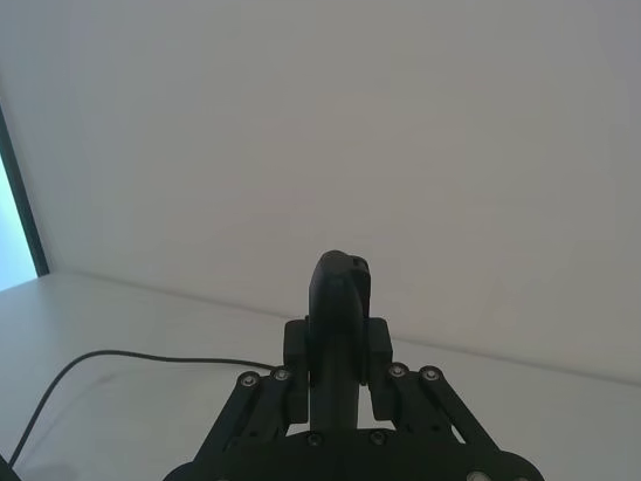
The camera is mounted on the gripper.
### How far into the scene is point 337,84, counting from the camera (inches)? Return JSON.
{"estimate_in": 18.9}

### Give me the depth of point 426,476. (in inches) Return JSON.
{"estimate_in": 4.0}

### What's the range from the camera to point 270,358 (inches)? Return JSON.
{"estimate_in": 20.2}

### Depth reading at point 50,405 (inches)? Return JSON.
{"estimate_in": 18.2}

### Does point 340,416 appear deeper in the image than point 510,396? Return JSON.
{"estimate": false}

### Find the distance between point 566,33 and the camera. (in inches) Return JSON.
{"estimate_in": 14.8}

